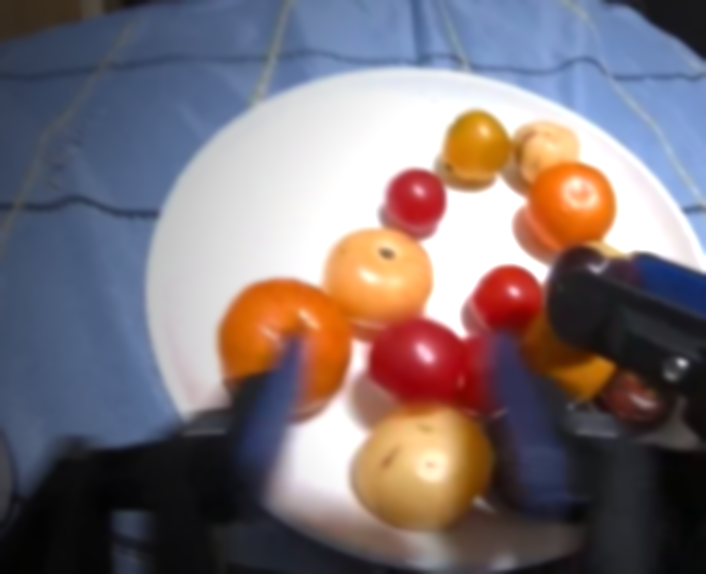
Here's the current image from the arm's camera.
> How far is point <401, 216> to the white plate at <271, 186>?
Approx. 0.068 metres
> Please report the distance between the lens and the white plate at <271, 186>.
Approx. 0.215 metres
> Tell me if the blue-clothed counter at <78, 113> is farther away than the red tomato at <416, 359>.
Yep
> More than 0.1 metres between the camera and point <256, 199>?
Yep
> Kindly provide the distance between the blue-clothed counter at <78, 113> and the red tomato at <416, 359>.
Approx. 0.302 metres
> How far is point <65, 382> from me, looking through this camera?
Approx. 0.168 metres
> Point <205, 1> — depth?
Approx. 0.357 metres
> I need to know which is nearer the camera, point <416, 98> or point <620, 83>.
Point <416, 98>
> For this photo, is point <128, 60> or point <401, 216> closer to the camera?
Point <401, 216>
